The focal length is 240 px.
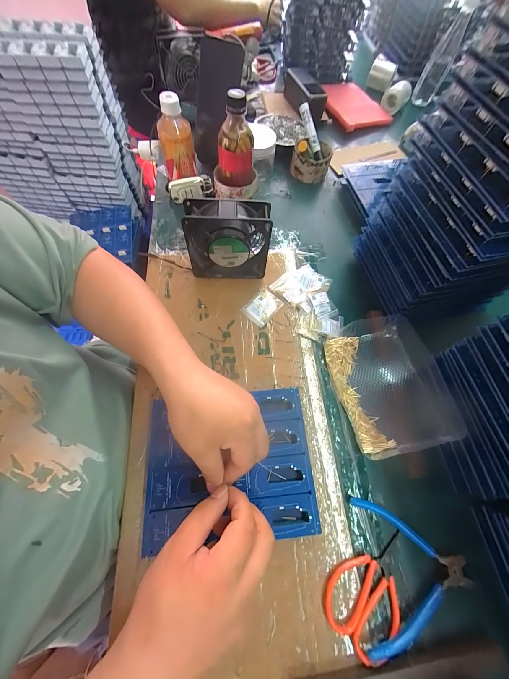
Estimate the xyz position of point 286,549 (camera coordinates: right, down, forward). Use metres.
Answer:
(0.036, 0.237, 0.276)

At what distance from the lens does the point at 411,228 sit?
33.7 centimetres

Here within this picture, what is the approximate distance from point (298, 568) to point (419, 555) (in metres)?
0.142

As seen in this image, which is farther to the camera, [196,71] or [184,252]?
[196,71]

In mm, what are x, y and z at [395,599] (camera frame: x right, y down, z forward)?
(152, 280, 264)

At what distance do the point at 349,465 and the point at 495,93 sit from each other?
15.74 inches

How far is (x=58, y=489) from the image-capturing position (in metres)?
0.241

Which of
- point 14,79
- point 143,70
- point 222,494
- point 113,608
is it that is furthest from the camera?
point 143,70

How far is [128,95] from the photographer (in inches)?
36.39

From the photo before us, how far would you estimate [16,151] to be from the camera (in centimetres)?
59.9

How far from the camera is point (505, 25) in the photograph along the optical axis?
0.189 meters

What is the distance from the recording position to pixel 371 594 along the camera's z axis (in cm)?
26.3

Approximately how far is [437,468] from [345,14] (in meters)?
0.969

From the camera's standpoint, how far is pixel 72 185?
0.673m

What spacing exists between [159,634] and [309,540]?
182 millimetres

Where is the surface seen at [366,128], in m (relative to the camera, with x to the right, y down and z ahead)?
(0.284, -0.533, 0.619)

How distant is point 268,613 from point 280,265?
0.458 m

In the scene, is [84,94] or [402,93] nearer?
[84,94]

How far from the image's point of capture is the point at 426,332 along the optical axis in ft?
1.532

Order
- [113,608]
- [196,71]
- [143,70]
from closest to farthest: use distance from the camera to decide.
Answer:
[113,608] < [196,71] < [143,70]

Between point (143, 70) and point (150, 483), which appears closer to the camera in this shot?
point (150, 483)

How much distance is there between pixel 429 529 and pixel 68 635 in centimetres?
47.1

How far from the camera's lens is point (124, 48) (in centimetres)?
79.4
